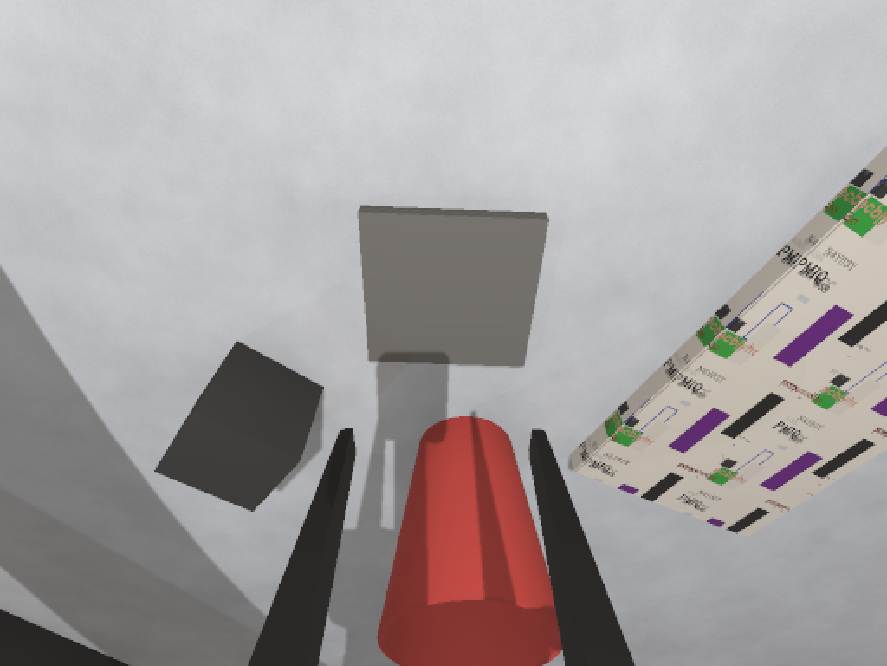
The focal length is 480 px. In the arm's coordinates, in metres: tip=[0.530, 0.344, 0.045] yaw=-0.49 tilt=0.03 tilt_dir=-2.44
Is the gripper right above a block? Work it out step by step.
Block: at (243, 429)
Spot straight below the gripper: (445, 238)
Error right in the image ≈ -0.092 m
Error up in the image ≈ -0.076 m
Image right, in the arm's axes = (cos(yaw), sin(yaw)) = (cos(-0.49), sin(-0.49)) = (0.882, -0.471)
Image up, in the arm's axes = (-sin(yaw), cos(yaw)) = (0.471, 0.882)
Move = error right · image right + error up · image up = -0.092 · (0.882, -0.471) + (-0.076) · (0.471, 0.882) = (-0.117, -0.024) m
New position = tip + move = (0.530, 0.344) + (-0.117, -0.024) = (0.413, 0.320) m
Distance to move = √((-0.117)² + (-0.024)²) = 0.119 m
Lined up (within 0.02 m)? 0.119 ≥ 0.02, so no
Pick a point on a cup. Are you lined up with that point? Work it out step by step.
Cup: at (468, 559)
Spot straight below the gripper: (445, 238)
Error right in the image ≈ 0.011 m
Error up in the image ≈ -0.106 m
Image right, in the arm's axes = (cos(yaw), sin(yaw)) = (cos(-0.49), sin(-0.49)) = (0.882, -0.471)
Image up, in the arm's axes = (-sin(yaw), cos(yaw)) = (0.471, 0.882)
Move = error right · image right + error up · image up = 0.011 · (0.882, -0.471) + (-0.106) · (0.471, 0.882) = (-0.040, -0.099) m
New position = tip + move = (0.530, 0.344) + (-0.040, -0.099) = (0.490, 0.245) m
Distance to move = √((-0.040)² + (-0.099)²) = 0.107 m
Lined up (within 0.02 m)? 0.107 ≥ 0.02, so no
